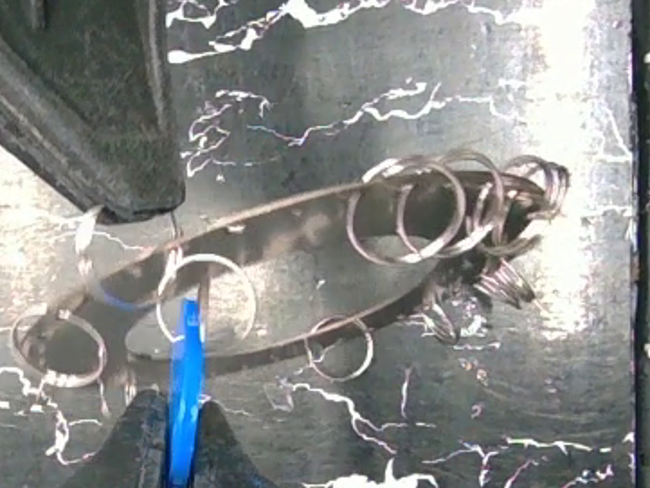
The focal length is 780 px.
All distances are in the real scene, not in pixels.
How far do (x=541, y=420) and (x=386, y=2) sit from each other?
0.502 ft

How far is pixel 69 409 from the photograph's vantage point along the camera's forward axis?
0.936 ft

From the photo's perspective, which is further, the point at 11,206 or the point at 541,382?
the point at 11,206

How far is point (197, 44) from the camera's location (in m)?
0.292

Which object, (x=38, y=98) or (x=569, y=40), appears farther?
(x=569, y=40)

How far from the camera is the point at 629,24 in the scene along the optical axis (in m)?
0.280

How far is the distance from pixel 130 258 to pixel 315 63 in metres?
0.098

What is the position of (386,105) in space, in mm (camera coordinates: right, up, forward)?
(20, 48, 285)

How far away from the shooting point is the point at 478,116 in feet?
0.925

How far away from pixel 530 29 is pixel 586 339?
0.105 meters

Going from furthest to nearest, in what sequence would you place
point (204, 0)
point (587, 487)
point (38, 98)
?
point (204, 0)
point (587, 487)
point (38, 98)

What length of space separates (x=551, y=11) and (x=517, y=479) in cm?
15.7

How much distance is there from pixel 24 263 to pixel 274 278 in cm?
9.9

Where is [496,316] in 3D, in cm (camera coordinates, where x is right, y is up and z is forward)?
(5.7, -2.5, 27.6)

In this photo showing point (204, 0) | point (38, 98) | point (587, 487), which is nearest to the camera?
point (38, 98)

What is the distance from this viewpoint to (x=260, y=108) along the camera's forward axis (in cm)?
28.8

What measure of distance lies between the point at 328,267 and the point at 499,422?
0.078m

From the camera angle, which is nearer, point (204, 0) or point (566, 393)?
point (566, 393)

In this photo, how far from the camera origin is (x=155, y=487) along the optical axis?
0.307 ft

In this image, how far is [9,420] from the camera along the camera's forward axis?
11.29 inches

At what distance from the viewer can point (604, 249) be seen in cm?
27.5

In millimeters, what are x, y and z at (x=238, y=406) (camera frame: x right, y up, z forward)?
(-32, -59, 280)

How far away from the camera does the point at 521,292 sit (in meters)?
0.276
